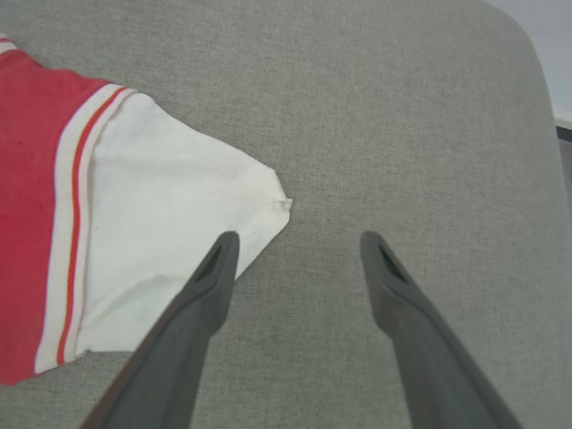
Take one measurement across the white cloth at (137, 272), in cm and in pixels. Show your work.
True span ≈ 13.5 cm
Edge pixels: (92, 350), (216, 139)
Span in pixels = √((216 − 92)² + (350 − 139)²) = 245 px
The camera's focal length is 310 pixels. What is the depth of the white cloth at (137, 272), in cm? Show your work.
Distance from the camera = focal length × true span ÷ span in pixels = 310 × 13.5 ÷ 245 = 17.1 cm
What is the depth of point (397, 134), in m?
0.227
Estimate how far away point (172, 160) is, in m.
0.178
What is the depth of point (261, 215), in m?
0.187
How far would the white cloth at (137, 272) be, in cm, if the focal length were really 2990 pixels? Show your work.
Distance from the camera = focal length × true span ÷ span in pixels = 2990 × 13.5 ÷ 245 = 164.8 cm
